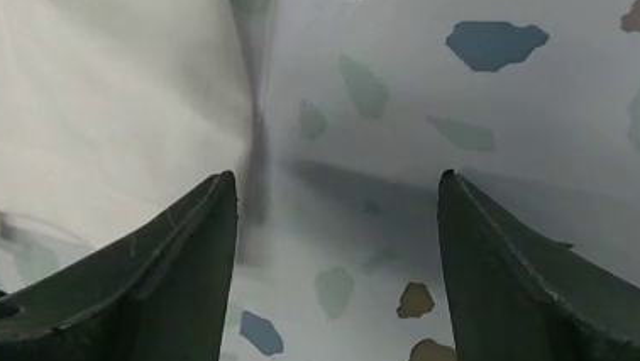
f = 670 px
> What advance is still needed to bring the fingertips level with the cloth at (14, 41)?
47 millimetres
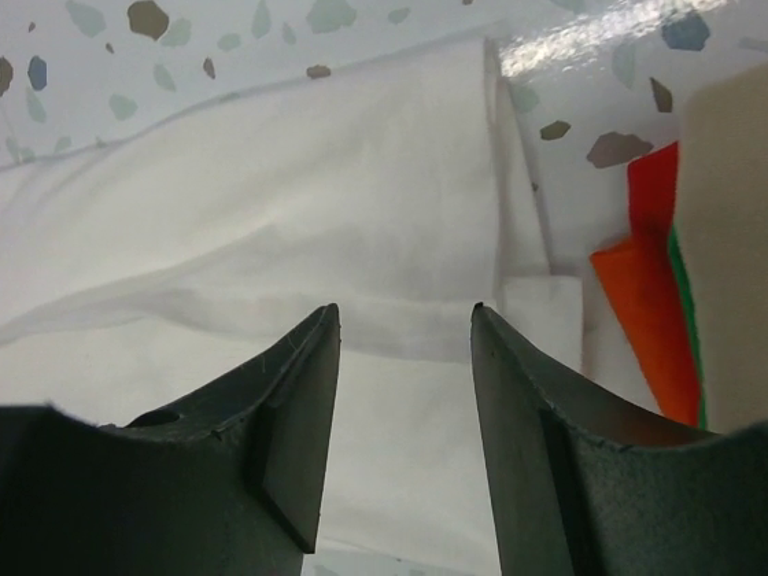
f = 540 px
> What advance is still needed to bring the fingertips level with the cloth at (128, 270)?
83 millimetres
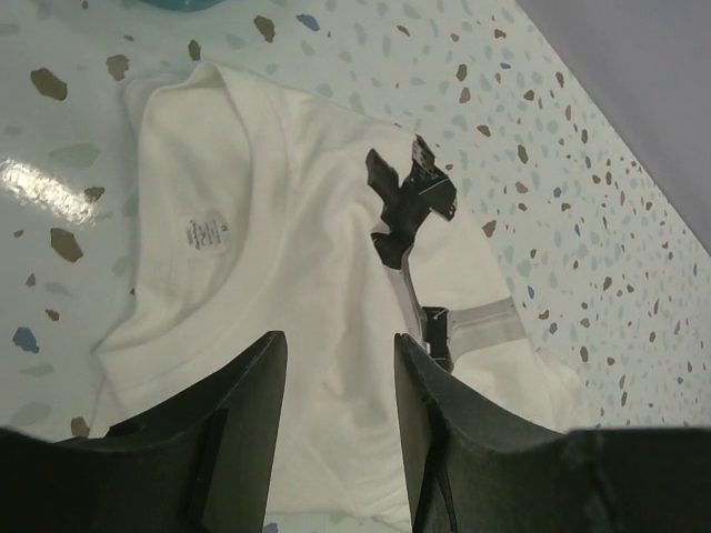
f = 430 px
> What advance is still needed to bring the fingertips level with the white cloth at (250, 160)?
174 millimetres
